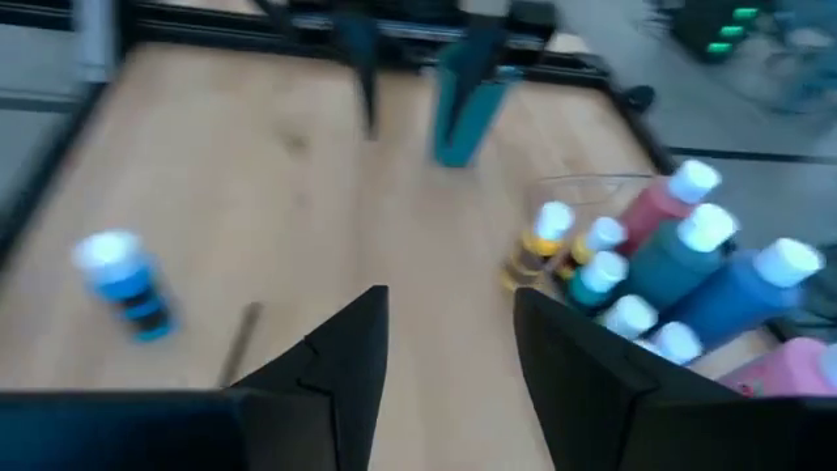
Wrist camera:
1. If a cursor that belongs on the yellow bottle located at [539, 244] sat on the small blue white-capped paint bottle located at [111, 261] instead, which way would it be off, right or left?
Left
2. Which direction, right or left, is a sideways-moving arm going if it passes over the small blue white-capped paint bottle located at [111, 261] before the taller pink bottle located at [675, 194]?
Right
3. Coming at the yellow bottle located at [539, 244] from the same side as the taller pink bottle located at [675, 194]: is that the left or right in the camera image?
Right
